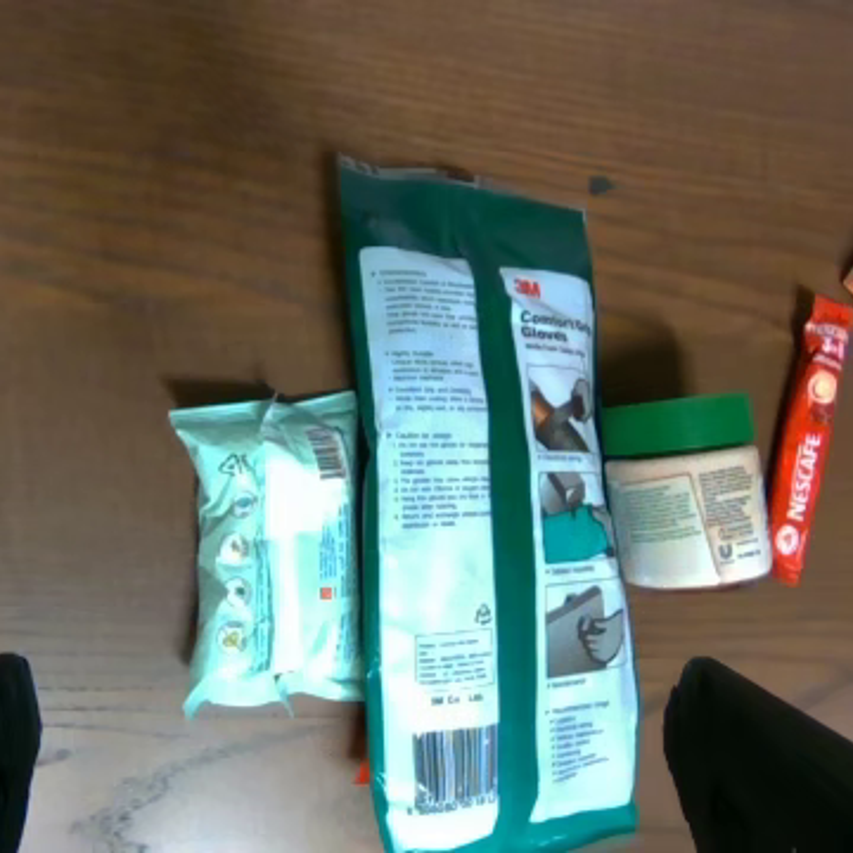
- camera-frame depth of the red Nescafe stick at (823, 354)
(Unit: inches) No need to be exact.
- 16 in
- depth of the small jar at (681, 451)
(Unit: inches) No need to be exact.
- 13 in
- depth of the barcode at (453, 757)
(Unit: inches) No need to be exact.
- 12 in
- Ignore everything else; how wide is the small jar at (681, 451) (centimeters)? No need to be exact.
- 6 cm
